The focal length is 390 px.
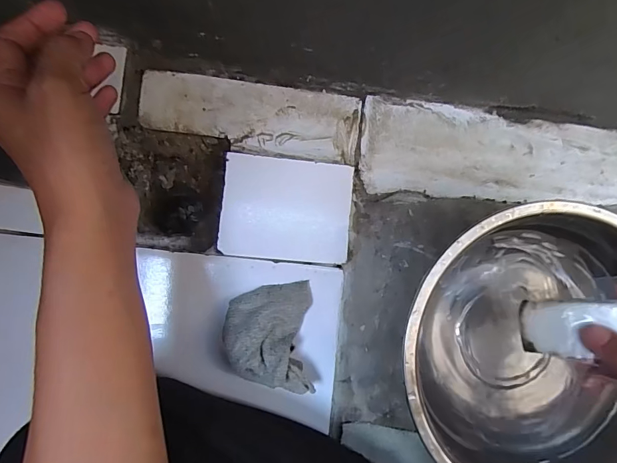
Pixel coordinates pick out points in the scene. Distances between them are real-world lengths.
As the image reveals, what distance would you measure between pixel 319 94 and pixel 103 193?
0.798ft

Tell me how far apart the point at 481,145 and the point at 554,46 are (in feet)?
0.40

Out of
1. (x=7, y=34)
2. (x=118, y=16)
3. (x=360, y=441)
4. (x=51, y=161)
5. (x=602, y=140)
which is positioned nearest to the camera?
(x=51, y=161)

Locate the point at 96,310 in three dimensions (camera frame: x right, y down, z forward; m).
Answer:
(-0.108, 0.040, 0.196)

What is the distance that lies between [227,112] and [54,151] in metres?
0.20

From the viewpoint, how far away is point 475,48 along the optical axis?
0.947 feet

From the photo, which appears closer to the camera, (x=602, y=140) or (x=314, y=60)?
(x=314, y=60)

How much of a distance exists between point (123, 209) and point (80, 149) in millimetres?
38

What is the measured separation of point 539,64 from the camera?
12.00 inches

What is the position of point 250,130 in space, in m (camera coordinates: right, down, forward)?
(-0.056, -0.098, 0.375)

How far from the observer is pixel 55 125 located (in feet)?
0.63

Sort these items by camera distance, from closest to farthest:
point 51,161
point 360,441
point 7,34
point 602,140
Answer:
point 51,161 < point 7,34 < point 360,441 < point 602,140

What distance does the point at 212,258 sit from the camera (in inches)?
13.43

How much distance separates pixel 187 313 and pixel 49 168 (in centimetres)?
18.5

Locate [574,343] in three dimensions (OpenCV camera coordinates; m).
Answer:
(0.181, 0.077, 0.263)

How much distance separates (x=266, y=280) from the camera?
0.34 m

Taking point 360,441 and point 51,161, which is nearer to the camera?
point 51,161

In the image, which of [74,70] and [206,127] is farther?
[206,127]

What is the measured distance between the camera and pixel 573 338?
0.865 feet

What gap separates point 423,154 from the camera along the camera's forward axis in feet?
1.27

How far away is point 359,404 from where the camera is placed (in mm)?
352

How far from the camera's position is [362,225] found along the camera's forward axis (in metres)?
0.36

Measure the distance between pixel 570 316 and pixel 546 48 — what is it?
0.633 feet
